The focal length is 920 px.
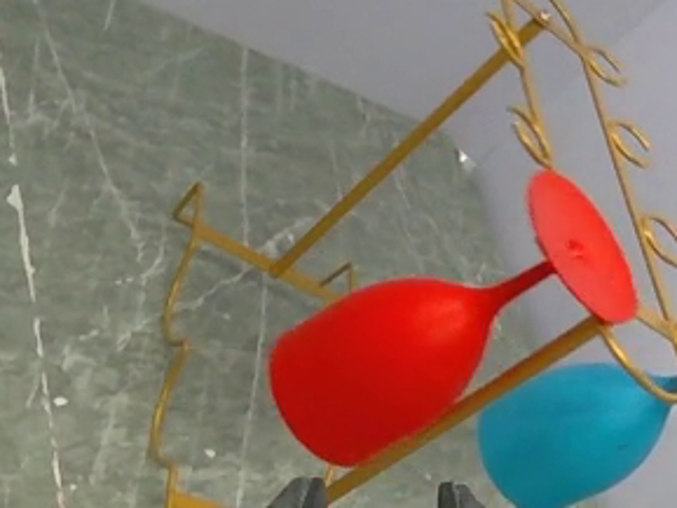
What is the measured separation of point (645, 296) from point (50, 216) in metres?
0.641

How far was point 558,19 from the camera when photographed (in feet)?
3.410

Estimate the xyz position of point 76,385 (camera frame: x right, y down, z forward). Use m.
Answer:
(-0.174, 0.088, 0.611)

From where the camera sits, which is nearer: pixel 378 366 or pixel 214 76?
pixel 378 366

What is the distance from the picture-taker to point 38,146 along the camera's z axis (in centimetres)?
72.4

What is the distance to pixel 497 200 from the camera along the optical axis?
1199 millimetres

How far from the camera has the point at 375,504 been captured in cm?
72.2

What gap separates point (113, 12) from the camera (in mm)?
887

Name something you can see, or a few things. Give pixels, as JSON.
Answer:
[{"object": "golden wire wine glass rack", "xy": [254, 251]}, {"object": "blue wine glass", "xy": [579, 431]}, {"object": "red wine glass", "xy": [380, 368]}]

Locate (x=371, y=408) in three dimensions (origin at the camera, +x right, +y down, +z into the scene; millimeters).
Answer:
(16, 73, 428)

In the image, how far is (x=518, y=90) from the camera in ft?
3.782

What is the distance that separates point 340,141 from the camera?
3.359 ft

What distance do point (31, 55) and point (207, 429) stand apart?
34.6cm

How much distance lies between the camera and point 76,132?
2.495 ft

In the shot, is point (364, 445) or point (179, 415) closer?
point (364, 445)

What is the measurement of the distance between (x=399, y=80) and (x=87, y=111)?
43.3cm

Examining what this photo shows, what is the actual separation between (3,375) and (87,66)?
332 mm

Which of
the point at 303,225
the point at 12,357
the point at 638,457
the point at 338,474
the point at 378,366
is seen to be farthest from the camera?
the point at 303,225
